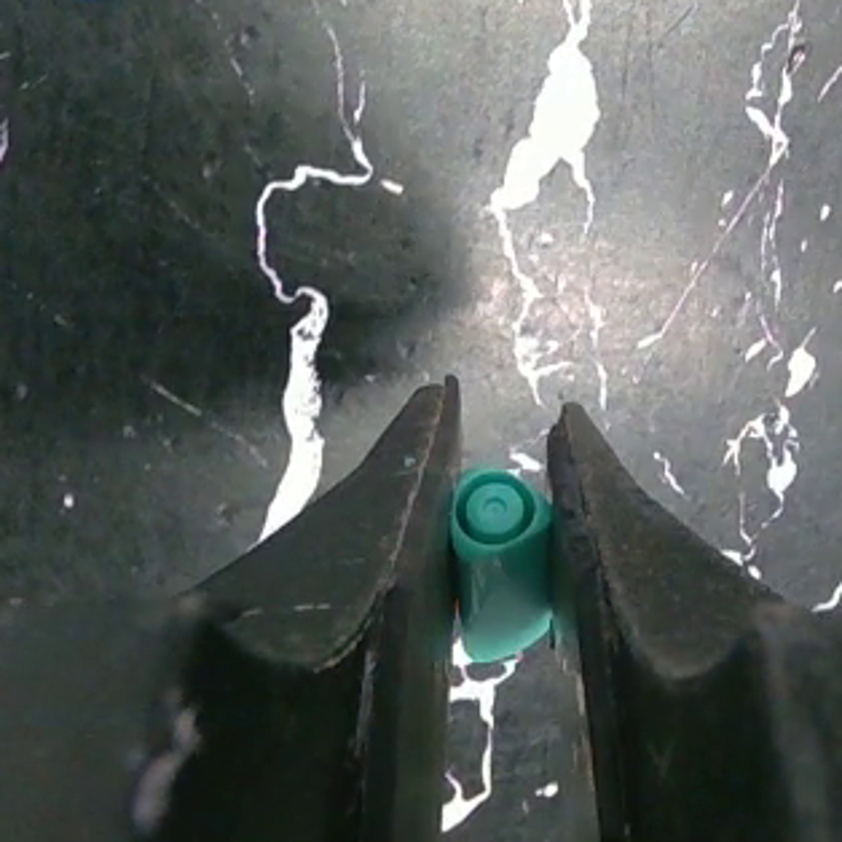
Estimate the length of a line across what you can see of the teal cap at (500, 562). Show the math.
Physical span ~ 2.5 cm
Endpoints: (498, 469), (503, 660)
Span in pixels = sqrt((503 - 498)**2 + (660 - 469)**2) = 191 px
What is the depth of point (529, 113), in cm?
16.7
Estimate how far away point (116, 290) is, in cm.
15.9
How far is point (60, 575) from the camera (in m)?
0.173
